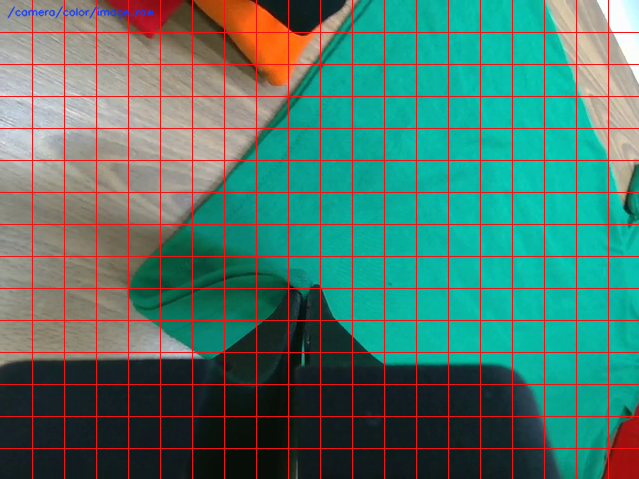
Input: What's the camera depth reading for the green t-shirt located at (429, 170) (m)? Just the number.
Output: 0.262
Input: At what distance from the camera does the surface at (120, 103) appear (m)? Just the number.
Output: 0.163
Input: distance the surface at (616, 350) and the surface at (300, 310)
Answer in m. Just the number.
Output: 0.520
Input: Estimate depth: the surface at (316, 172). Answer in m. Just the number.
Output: 0.217
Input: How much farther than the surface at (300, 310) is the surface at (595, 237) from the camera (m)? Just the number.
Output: 0.283
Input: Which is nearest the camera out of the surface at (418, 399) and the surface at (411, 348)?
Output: surface at (418, 399)
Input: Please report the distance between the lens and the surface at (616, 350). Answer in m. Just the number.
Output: 0.471
